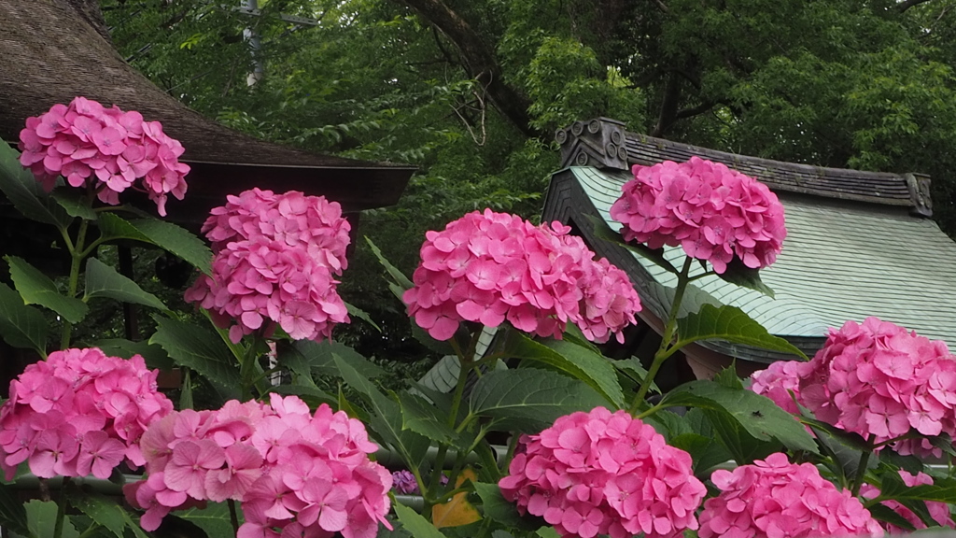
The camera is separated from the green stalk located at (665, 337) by 175 centimetres.
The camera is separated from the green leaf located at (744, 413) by 161 centimetres.
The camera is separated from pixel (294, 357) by 181 centimetres.
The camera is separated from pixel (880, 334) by 172 centimetres.
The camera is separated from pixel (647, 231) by 179 centimetres.
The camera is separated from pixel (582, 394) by 158 centimetres.
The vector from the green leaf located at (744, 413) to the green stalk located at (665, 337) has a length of 17 centimetres.
